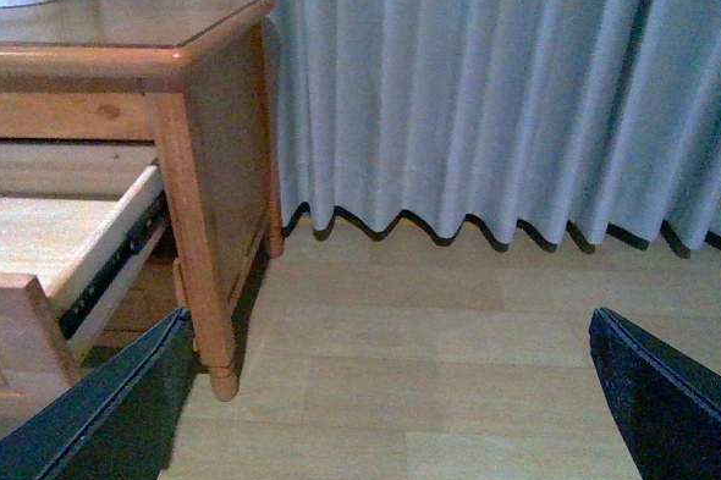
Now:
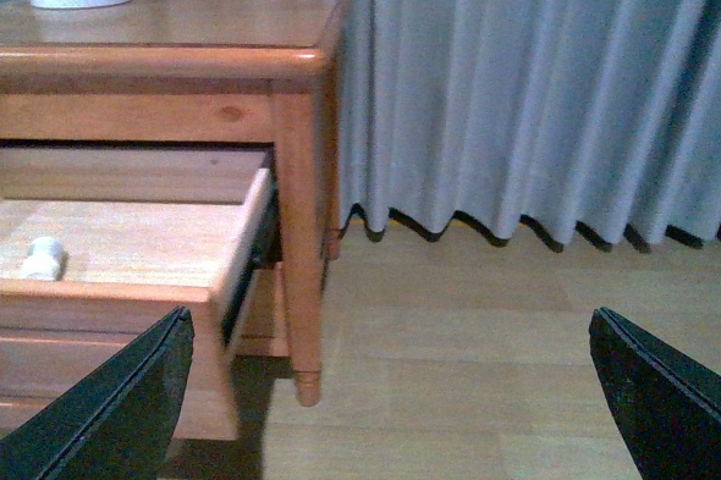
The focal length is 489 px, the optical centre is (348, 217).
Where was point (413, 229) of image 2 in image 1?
[360, 227]
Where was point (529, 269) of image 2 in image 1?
[473, 267]
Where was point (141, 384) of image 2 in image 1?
on the gripper
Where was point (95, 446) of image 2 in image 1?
on the gripper
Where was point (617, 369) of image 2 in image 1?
on the gripper
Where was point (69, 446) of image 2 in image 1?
on the gripper
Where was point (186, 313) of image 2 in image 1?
on the gripper
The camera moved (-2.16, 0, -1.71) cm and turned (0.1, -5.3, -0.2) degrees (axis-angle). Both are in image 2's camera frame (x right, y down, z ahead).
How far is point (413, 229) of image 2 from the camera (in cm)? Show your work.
In image 1: (360, 227)
Lens distortion: small
Without the rotation = (360, 227) rotated by (-0.1, 5.3, 0.2) degrees = (405, 228)
Shift in x = 405 - 413 = -8 px, too small to triangulate
Depth by eye ≈ 110.4 cm
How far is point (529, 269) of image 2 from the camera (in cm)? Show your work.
In image 1: (473, 267)
Lens distortion: small
Without the rotation = (473, 267) rotated by (-0.1, 5.3, 0.2) degrees = (522, 270)
Shift in x = 522 - 529 = -7 px, too small to triangulate
Depth by eye ≈ 96.4 cm
